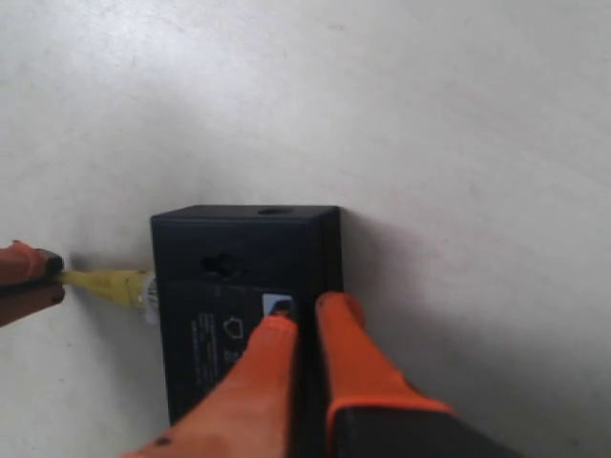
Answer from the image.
The offset in depth of the surface at x=147, y=419 relative to the surface at x=305, y=139 is 0.043 metres.
Looking through the camera, the surface at x=144, y=350 is about 0.174 metres away.
The surface at x=434, y=135 has a depth from the camera of 0.122 metres.
The estimated depth of the surface at x=263, y=273 from the camera is 0.115 metres.
Behind the surface at x=263, y=341, at a greater camera distance, sits the surface at x=242, y=290, by 0.025 metres.
The segment joining the surface at x=147, y=419 and the surface at x=434, y=135 has a length of 0.147 metres.
